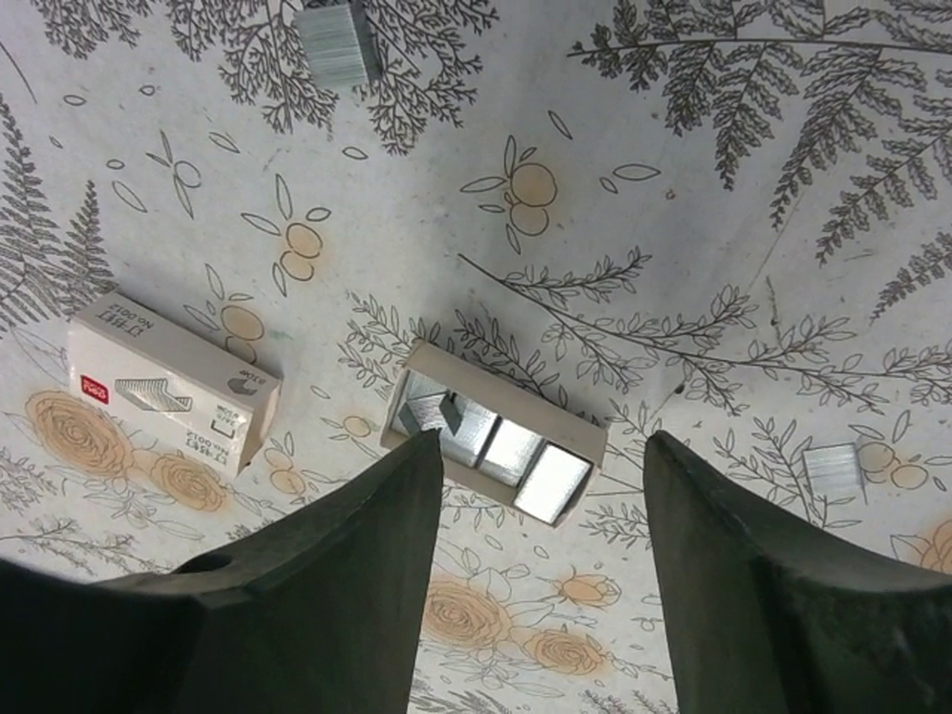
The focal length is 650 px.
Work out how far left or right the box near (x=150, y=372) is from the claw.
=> Left by 10.6 centimeters
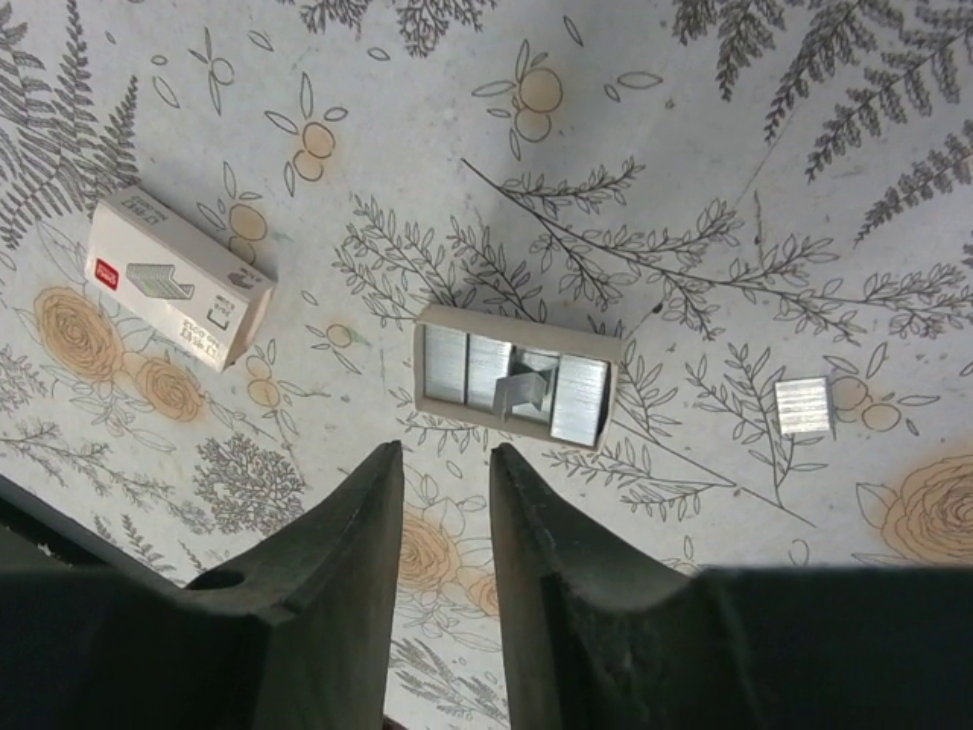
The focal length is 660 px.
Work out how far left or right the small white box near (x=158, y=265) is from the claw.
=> Left by 8.5 centimeters
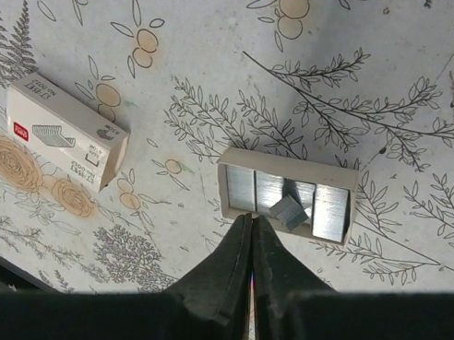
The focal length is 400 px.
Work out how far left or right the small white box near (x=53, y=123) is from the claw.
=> Left by 8.9 centimeters
